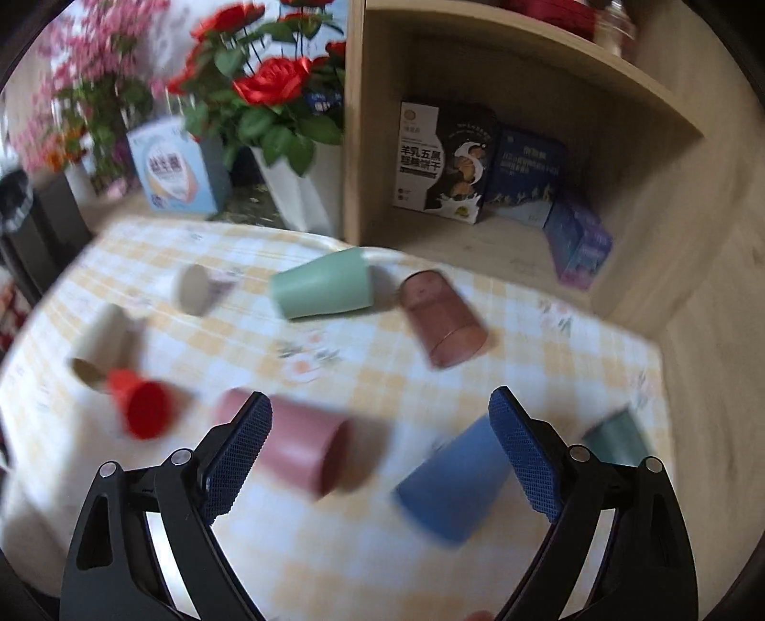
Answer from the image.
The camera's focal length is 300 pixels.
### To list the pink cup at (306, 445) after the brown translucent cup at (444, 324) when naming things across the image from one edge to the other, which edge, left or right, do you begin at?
right

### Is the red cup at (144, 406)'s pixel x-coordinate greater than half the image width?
no

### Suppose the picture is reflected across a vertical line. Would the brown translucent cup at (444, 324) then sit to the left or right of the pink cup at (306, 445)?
left

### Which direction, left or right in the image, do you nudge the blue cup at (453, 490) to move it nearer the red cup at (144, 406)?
left

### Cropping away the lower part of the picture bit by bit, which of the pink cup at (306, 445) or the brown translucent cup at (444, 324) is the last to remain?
the brown translucent cup

